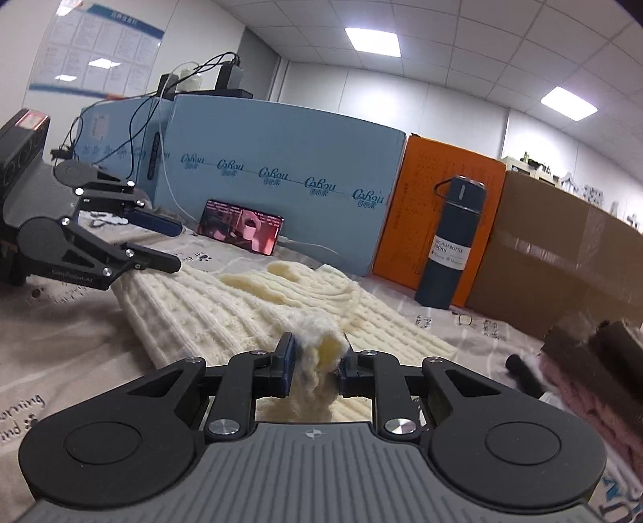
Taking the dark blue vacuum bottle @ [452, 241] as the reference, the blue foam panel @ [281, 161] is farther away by 0.081 m.
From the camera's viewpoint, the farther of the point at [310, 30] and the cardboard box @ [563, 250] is the point at [310, 30].
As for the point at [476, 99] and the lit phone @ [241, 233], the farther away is the point at [476, 99].
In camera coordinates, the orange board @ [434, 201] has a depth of 0.520 m.
